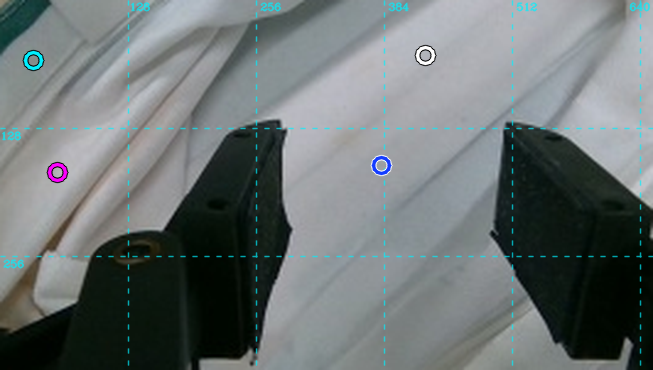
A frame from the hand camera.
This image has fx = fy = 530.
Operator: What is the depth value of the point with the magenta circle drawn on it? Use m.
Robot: about 0.184 m
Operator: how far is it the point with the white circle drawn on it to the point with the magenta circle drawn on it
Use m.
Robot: about 0.146 m
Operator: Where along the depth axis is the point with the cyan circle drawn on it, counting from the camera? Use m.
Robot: about 0.177 m
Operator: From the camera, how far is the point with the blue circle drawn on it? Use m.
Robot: about 0.209 m
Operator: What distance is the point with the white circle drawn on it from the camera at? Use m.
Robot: about 0.221 m
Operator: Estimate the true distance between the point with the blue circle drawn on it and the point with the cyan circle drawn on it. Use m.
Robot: about 0.126 m
